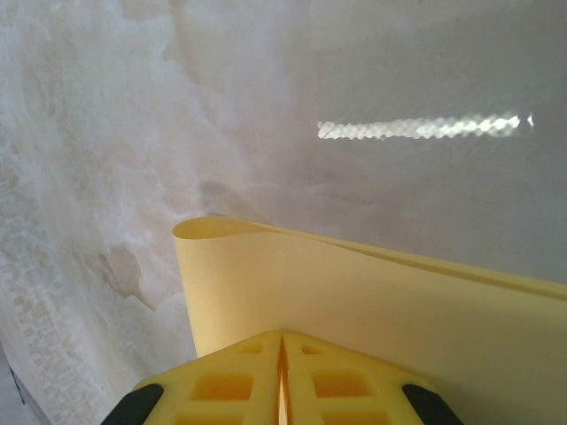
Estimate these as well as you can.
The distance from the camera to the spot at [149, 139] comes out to 106 millimeters.
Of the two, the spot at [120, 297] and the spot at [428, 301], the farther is the spot at [120, 297].
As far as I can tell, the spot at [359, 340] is 75 millimeters from the camera.
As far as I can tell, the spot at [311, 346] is 80 millimeters from the camera.
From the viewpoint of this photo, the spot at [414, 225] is 61 millimeters away.
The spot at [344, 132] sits 64 millimeters from the camera.
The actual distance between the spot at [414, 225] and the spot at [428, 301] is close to 14 millimeters.
